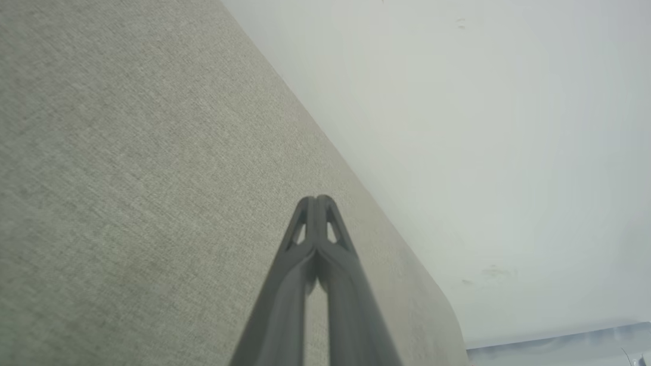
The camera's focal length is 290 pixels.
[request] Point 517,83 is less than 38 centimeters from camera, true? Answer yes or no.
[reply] No.
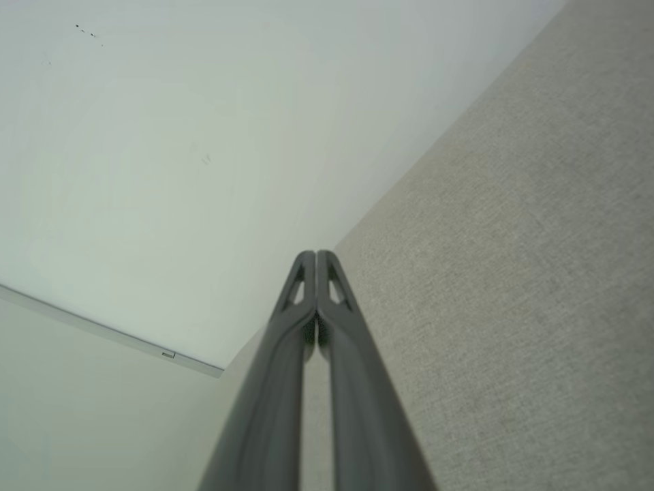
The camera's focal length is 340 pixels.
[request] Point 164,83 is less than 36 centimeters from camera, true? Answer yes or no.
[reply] No.
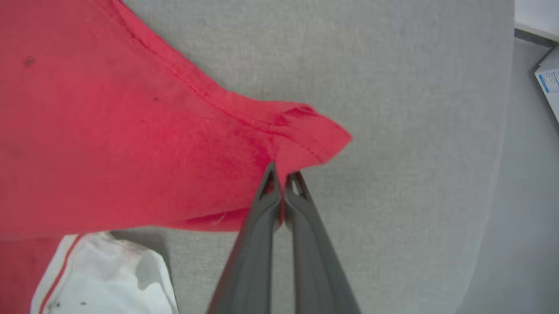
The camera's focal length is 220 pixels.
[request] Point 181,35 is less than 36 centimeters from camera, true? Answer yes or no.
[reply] Yes.
